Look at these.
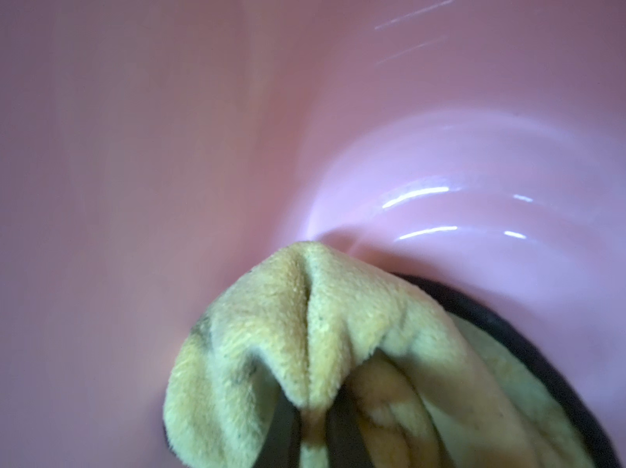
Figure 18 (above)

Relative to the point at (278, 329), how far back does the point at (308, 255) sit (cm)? 2.4
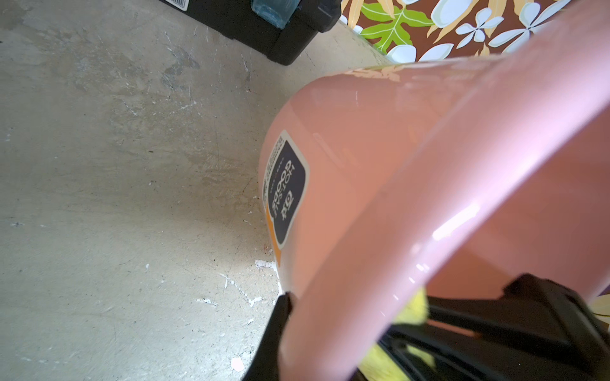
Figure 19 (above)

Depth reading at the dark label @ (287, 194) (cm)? 9.6
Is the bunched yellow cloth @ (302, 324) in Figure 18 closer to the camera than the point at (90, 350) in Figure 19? Yes.
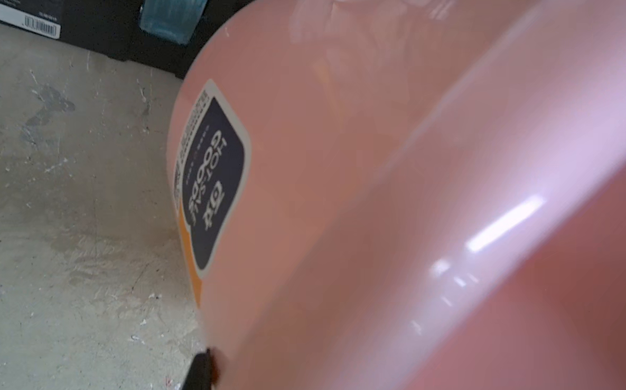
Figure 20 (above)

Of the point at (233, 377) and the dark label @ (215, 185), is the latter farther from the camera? Yes.
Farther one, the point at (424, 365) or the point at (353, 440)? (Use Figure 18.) point at (424, 365)
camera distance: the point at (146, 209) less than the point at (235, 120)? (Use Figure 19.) Yes.
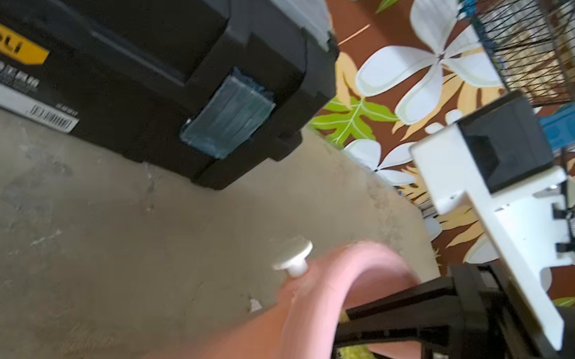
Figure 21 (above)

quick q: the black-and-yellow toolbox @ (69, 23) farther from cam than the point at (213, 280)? No.
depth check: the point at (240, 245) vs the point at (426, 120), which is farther point at (426, 120)
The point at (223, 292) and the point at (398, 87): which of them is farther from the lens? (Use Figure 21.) point at (398, 87)
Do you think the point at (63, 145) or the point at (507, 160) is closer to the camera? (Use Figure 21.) point at (507, 160)
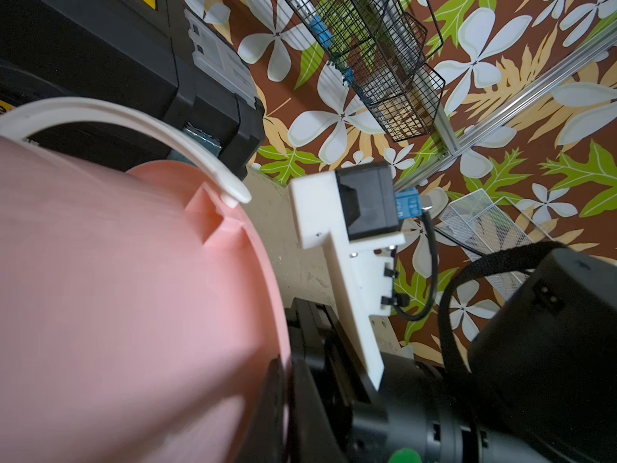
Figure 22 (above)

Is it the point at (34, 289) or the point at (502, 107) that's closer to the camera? point at (34, 289)
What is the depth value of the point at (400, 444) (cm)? 11.4
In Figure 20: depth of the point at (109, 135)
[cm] 29.6
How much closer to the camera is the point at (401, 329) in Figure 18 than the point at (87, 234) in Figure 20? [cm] 16.2
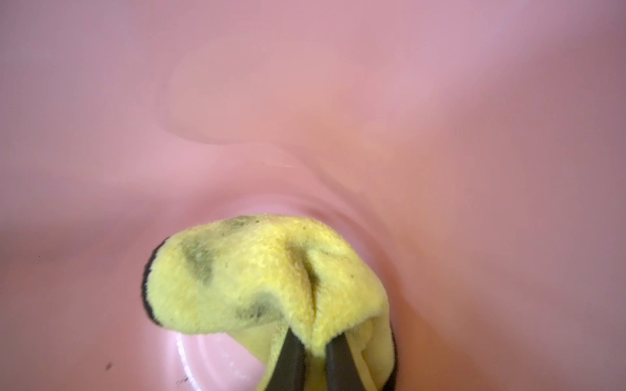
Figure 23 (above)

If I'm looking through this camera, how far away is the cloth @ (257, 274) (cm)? 9.0
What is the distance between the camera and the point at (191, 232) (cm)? 10.7
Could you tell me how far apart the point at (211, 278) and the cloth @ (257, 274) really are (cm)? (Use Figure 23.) 2.0
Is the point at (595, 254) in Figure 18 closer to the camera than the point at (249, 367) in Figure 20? No.
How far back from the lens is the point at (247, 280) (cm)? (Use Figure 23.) 9.0
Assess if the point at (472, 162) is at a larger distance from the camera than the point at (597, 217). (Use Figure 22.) Yes.
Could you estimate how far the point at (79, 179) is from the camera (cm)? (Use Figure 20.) 27.0
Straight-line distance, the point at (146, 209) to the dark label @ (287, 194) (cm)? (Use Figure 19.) 19.5
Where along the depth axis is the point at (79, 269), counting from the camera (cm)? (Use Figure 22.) 6.1
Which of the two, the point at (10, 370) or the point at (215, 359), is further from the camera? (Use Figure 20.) point at (10, 370)
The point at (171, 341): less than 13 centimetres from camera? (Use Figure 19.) No.
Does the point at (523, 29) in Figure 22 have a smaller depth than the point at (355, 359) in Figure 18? No.
